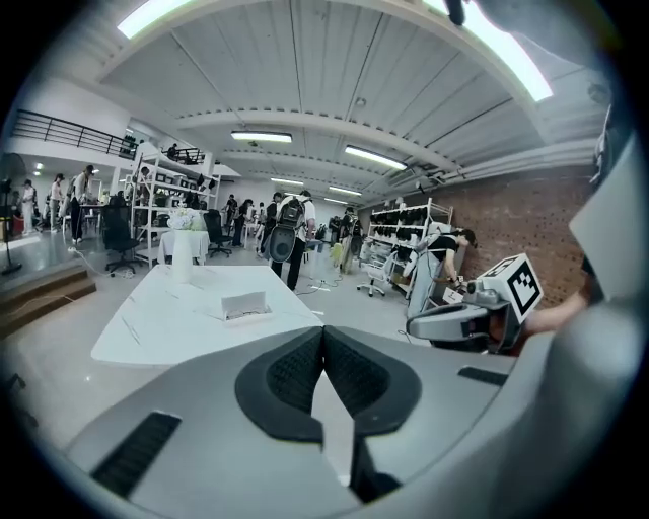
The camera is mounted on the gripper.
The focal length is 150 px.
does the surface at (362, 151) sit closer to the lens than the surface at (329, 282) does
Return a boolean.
true
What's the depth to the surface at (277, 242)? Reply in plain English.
1.75 m or so.
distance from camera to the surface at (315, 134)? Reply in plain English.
It's roughly 2.66 m from the lens.
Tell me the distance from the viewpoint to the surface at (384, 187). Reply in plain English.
Looks like 4.58 m.
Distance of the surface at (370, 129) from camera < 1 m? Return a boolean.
false
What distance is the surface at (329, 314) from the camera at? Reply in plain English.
Its depth is about 1.92 m.
